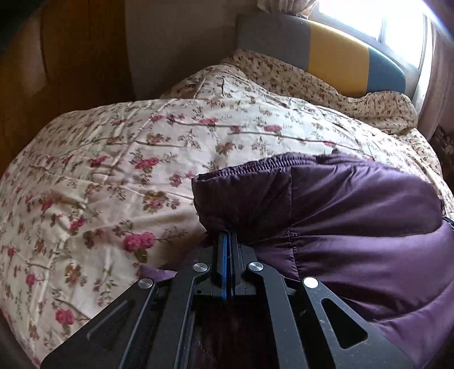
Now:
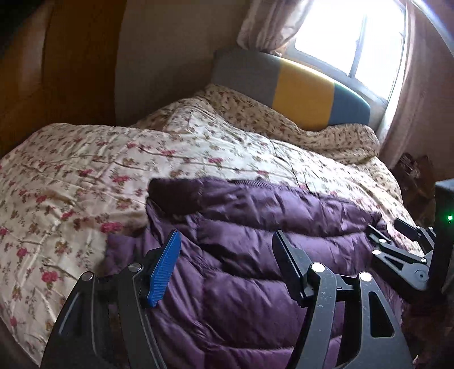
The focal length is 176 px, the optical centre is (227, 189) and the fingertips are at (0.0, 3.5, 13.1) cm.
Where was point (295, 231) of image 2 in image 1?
[412, 231]
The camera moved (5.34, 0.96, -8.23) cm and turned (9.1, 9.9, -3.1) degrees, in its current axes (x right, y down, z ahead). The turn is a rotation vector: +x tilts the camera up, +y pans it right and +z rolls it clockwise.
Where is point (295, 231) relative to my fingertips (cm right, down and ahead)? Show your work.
In image 1: (412, 231)
Lens distortion: too large to triangulate
Depth ≈ 18.1 cm
Right of the camera ≈ 7.5 cm
Down from the camera ≈ 4.7 cm
Offset = (right, down, depth) - fingertips = (7.5, 4.7, 18.1) - (0.0, 3.5, 13.1) = (7.5, 1.2, 5.0) cm
Between the fingers? no
